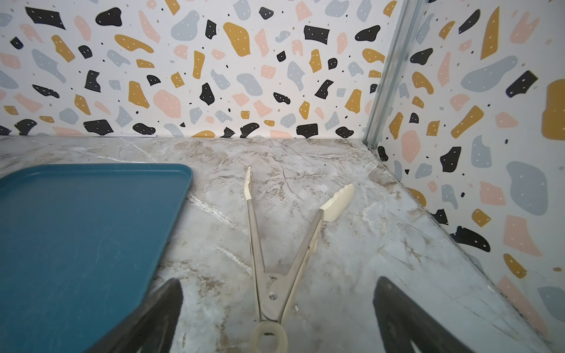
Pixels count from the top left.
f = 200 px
[request] How big is the sideways gap from the hand to the flat dark-teal tray at (x=76, y=229), and which way (m)? Reply in plain English.
[reply] To be in line with the flat dark-teal tray at (x=76, y=229), the fingertips should slide 0.24 metres left.
[request] how far is the flat dark-teal tray at (x=76, y=229) in front of gripper along the direction its pointing
(Unit: m) Reply in plain English.
[reply] In the gripper's forward direction, the gap from the tips to the flat dark-teal tray at (x=76, y=229) measures 0.12 metres.
